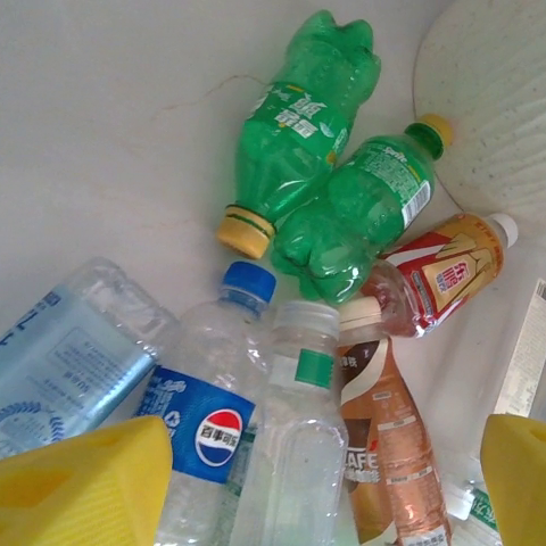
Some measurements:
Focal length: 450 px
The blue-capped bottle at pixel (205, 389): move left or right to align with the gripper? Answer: Right
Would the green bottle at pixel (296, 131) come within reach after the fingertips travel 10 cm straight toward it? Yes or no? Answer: No
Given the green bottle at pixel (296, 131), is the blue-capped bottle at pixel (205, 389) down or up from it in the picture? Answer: Down
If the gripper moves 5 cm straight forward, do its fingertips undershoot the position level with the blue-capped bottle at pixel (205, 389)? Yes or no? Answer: Yes
